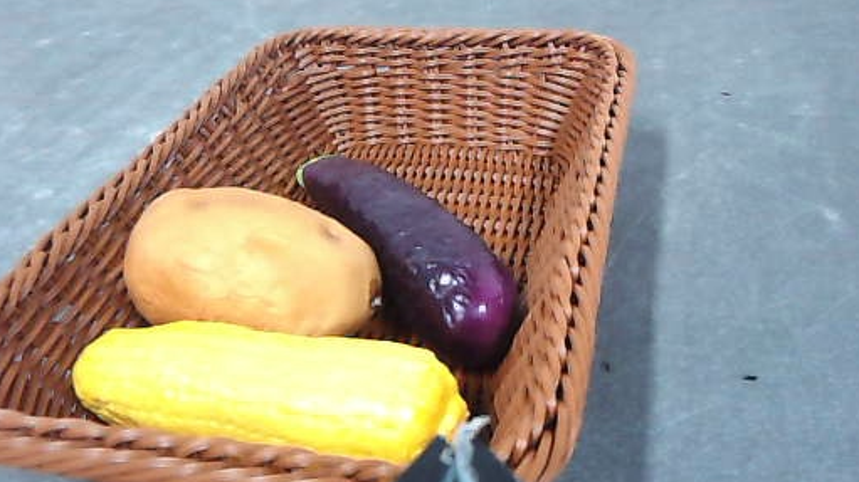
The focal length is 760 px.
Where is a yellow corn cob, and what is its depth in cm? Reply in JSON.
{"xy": [360, 398], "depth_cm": 21.3}
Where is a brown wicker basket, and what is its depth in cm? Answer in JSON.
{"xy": [506, 121], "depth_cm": 39.6}
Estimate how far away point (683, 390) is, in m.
0.279
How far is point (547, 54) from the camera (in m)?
0.380
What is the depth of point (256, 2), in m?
0.637
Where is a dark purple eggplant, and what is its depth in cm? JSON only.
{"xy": [446, 286], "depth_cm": 25.8}
